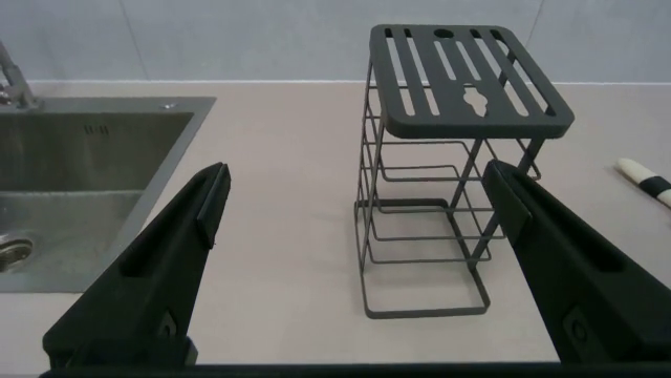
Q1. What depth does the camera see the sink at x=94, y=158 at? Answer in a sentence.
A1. The depth is 60.6 centimetres.

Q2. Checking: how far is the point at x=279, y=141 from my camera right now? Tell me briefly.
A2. Approximately 52.0 centimetres.

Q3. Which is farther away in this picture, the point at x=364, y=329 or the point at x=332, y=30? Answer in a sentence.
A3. The point at x=332, y=30 is farther.

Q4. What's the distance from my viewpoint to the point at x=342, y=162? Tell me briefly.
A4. 48.5 centimetres.

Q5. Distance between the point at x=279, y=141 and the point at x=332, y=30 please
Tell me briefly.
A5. Around 25.6 centimetres, point to point.

